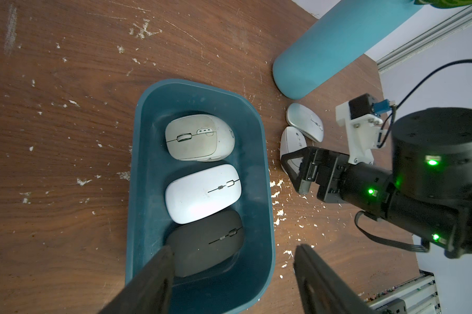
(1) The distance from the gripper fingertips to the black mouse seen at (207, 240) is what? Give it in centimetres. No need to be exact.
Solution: 14 centimetres
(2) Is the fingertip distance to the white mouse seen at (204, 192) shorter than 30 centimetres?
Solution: yes
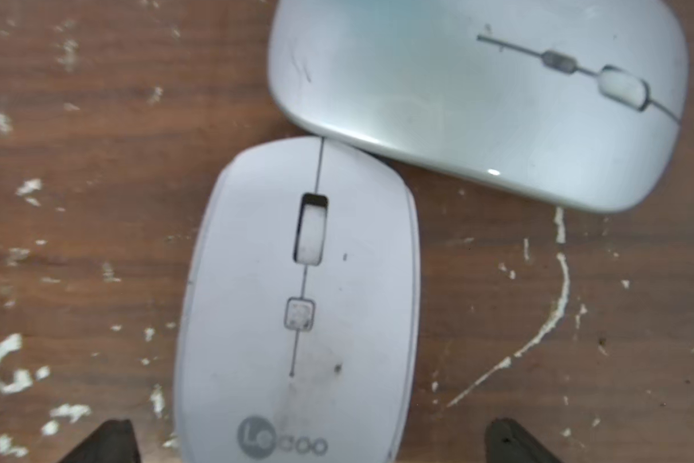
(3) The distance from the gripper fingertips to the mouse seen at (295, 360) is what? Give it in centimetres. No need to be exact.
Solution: 2 centimetres
